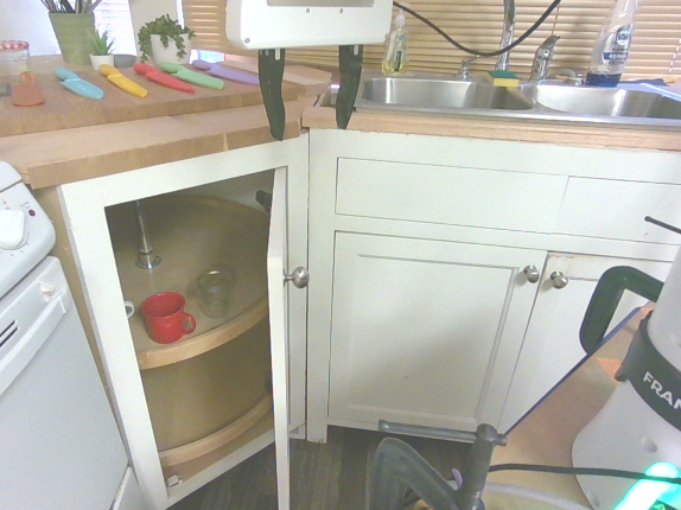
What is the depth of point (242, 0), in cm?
43.0
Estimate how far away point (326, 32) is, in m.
0.495
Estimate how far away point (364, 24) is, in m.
0.520
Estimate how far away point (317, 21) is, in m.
0.483
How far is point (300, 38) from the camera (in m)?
0.479
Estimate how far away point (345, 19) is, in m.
0.503
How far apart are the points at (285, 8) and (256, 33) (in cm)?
4.0
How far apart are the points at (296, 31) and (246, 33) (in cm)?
5.7
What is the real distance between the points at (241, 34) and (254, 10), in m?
0.026
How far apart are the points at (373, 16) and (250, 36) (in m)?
0.157
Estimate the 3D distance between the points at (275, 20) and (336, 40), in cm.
8.0
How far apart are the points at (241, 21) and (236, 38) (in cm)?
1.7
